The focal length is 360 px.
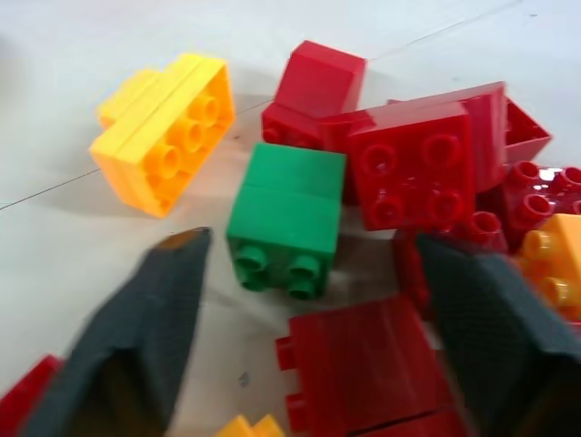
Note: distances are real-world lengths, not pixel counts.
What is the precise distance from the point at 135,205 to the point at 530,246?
0.135 metres

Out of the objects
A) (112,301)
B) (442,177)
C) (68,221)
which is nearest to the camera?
(112,301)

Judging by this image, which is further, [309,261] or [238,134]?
[238,134]

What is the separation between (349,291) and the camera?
0.393 feet

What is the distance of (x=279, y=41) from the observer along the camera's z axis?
0.198m

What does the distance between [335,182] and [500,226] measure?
0.056 metres

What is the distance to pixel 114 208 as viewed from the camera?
13.9 centimetres

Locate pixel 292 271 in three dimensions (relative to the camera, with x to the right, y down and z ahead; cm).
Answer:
(0.0, 1.6, 10.5)

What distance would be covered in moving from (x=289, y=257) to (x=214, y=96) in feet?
0.255

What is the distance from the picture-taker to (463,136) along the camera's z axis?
0.089 m

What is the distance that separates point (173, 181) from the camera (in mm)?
135

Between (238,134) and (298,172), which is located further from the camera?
(238,134)

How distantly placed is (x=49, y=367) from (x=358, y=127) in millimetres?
101

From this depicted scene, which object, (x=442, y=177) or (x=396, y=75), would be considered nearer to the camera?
(x=442, y=177)

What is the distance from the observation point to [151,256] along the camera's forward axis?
8.1 centimetres

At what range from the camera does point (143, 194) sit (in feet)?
0.416

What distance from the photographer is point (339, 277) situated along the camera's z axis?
122 mm

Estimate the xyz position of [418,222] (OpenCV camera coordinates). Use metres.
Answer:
(0.036, 0.001, 0.101)

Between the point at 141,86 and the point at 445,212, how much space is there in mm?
116

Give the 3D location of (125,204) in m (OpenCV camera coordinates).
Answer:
(-0.064, -0.005, 0.139)

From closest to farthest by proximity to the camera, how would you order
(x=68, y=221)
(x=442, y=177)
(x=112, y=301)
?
(x=112, y=301)
(x=442, y=177)
(x=68, y=221)

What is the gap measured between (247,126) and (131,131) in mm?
57

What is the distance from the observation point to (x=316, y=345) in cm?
9.6
